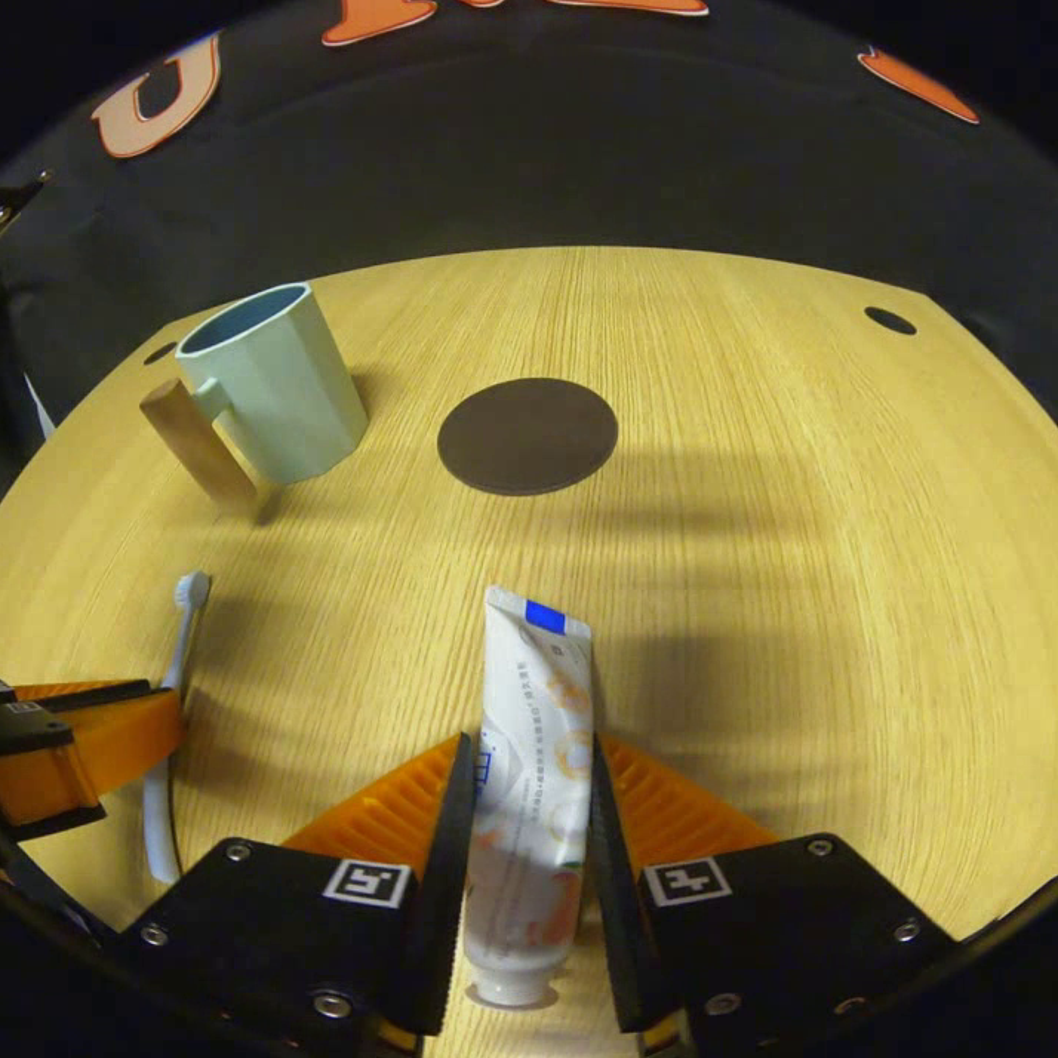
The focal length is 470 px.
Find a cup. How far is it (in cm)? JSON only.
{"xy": [267, 380], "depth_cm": 17.9}
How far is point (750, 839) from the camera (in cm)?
7.7
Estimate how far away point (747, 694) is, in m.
0.144
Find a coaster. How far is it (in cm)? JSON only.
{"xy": [526, 436], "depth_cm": 22.9}
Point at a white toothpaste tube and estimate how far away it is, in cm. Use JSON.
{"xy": [535, 722], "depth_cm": 12.6}
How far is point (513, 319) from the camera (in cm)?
30.9
